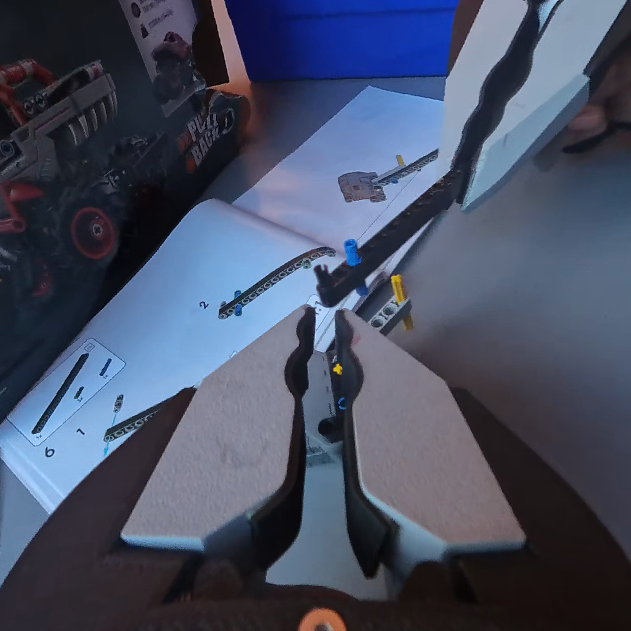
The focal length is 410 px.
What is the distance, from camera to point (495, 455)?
7.6 cm

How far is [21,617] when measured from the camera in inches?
2.08

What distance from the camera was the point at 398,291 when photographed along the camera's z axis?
181 mm

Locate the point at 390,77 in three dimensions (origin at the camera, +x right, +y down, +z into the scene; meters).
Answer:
(0.071, -0.213, 0.395)

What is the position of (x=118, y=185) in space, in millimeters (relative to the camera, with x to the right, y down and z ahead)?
(-110, -70, 242)

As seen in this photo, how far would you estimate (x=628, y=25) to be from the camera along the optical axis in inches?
6.35

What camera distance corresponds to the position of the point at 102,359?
22.8 cm

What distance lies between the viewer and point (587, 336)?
20.6cm

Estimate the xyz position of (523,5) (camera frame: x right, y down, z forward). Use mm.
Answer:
(93, -135, 192)

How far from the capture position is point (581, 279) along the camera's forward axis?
229 millimetres

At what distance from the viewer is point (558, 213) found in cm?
26.4

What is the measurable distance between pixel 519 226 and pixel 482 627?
10.07 inches

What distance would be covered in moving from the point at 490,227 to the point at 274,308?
146 mm

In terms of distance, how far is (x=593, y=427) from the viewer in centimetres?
17.7
